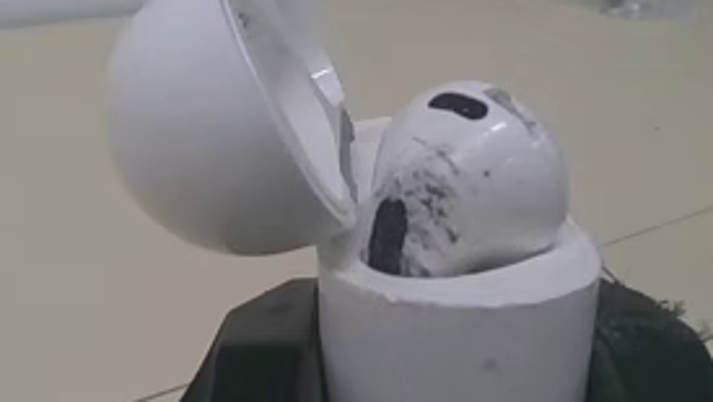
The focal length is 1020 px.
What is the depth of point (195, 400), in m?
0.071
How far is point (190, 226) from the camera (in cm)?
7.5
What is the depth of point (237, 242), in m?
0.076
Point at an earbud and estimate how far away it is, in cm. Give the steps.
Location: (467, 172)
Edge pixels: (374, 178), (566, 178)
Size in the image = 566 − 374 = 192 px
Real size ≈ 1.4 cm
Distance = focal length × real size / size in the image = 1020 × 1.4 / 192 = 7.4 cm
